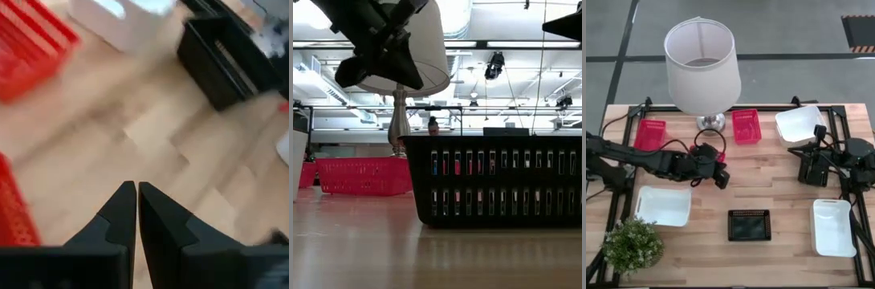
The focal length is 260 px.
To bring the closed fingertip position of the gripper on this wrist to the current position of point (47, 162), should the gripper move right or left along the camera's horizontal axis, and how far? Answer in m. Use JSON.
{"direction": "left", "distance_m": 0.098}

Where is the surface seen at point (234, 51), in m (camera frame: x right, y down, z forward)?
(0.156, -0.164, 0.476)

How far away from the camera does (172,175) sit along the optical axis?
0.324 metres

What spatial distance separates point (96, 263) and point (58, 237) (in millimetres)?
224

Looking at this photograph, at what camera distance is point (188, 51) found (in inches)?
16.23

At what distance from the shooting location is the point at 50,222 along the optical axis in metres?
0.236

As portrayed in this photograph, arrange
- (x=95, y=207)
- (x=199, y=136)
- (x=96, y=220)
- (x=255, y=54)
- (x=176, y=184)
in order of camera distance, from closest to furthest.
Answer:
1. (x=96, y=220)
2. (x=95, y=207)
3. (x=176, y=184)
4. (x=199, y=136)
5. (x=255, y=54)

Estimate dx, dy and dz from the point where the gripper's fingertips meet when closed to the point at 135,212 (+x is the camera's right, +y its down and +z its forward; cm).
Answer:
(0.0, 0.0, -3.3)

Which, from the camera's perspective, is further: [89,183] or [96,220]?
[89,183]

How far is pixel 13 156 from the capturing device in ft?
0.820

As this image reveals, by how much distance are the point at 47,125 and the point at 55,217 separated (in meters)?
0.102

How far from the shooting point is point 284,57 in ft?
1.594

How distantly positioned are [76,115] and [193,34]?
0.215 metres

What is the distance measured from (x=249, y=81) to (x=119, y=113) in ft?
0.858

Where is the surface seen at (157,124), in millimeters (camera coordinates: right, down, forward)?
(16, -26, 353)

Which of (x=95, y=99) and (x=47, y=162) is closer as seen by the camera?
(x=47, y=162)

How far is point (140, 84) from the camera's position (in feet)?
1.229

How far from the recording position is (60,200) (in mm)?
250

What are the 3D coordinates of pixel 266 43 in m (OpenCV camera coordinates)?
(0.236, -0.199, 0.541)

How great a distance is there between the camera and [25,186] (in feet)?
0.792

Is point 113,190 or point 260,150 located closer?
point 113,190

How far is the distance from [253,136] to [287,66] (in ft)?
0.530

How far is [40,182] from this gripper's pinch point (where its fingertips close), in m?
0.173

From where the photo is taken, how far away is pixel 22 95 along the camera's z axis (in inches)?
11.25

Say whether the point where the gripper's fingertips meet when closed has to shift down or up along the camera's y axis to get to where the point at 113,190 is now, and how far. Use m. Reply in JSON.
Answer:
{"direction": "down", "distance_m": 0.030}

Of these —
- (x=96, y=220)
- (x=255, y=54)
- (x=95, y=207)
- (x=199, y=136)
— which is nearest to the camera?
(x=96, y=220)
